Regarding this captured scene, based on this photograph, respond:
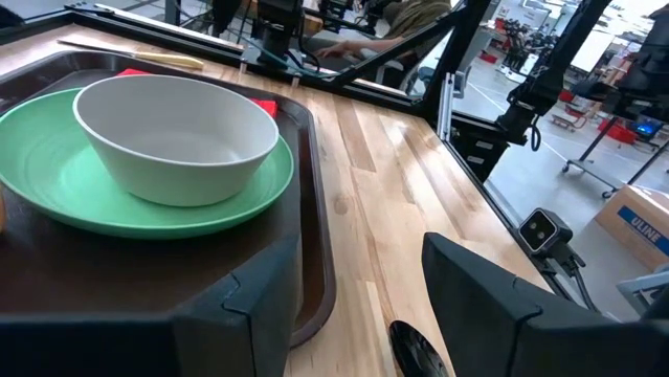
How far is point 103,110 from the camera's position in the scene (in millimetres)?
314

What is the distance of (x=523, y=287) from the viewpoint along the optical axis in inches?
2.69

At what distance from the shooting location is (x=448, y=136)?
2.458ft

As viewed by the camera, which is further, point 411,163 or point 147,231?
point 411,163

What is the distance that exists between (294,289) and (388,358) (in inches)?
8.00

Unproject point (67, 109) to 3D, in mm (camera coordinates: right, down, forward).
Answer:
(-273, -81, 345)

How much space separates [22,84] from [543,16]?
5495 millimetres

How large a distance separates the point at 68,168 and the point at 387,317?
0.320m

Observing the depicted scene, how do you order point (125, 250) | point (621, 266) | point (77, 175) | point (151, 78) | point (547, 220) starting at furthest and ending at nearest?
point (621, 266), point (547, 220), point (151, 78), point (77, 175), point (125, 250)

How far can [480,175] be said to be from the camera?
0.927 m

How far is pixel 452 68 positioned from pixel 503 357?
0.805 m

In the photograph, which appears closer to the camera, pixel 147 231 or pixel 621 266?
pixel 147 231

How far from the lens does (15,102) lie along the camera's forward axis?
38.1 centimetres

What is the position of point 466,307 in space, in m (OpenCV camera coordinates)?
(0.030, 0.027, 0.076)

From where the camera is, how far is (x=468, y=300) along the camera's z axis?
0.075m

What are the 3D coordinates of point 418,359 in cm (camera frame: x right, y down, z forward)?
(6.0, 12.3, 24.0)

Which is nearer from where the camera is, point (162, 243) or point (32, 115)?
point (162, 243)

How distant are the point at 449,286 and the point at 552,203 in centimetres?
365.9

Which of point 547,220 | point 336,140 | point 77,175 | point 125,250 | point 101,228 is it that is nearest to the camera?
point 101,228

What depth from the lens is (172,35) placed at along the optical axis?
0.751 meters

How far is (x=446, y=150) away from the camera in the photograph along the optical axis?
69.2 centimetres

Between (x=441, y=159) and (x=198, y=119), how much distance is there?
435 millimetres

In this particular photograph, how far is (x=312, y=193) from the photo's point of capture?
0.381 m
